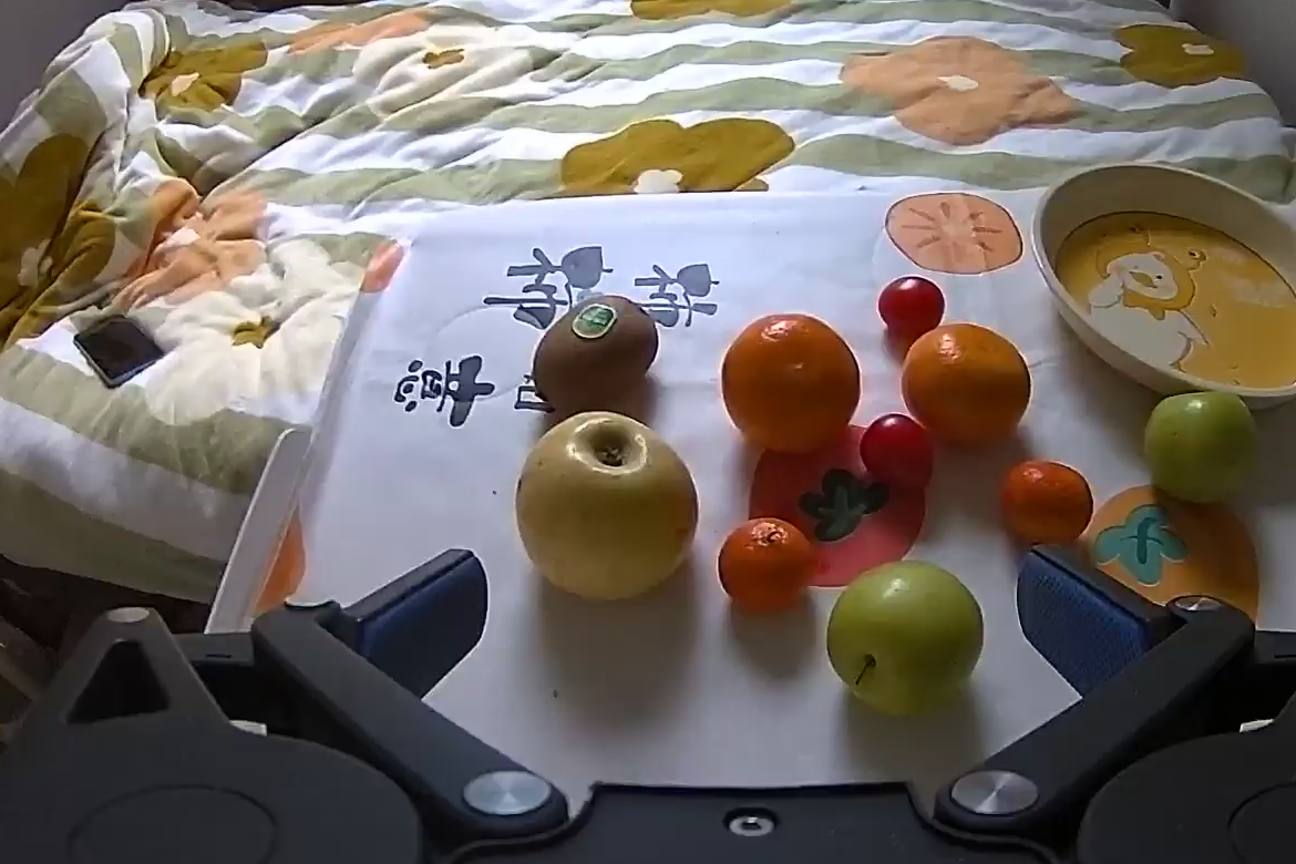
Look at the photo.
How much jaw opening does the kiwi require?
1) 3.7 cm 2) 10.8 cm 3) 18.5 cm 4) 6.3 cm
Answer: 4
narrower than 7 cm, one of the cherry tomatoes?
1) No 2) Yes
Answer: 2
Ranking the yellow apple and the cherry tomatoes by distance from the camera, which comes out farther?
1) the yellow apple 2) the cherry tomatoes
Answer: 2
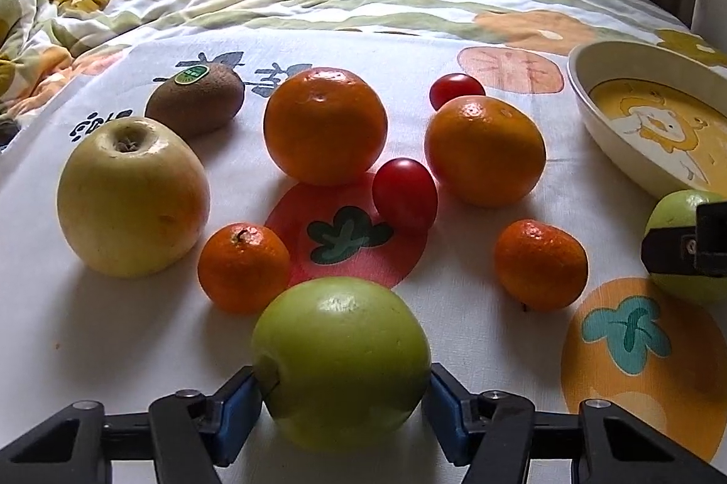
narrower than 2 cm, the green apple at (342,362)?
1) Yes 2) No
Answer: 2
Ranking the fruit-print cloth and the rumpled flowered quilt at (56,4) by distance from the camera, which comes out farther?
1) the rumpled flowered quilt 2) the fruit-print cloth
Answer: 1
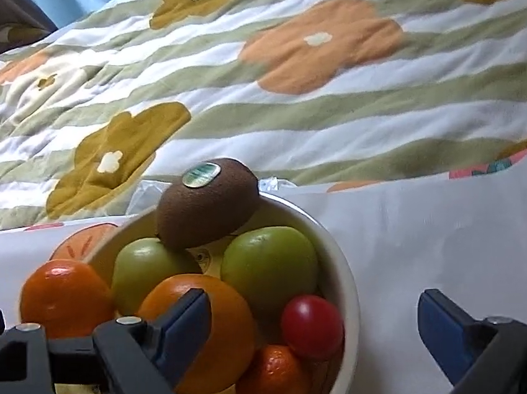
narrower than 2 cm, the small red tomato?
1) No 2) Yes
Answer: 1
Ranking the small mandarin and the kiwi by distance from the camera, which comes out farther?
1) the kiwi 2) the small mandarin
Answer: 1
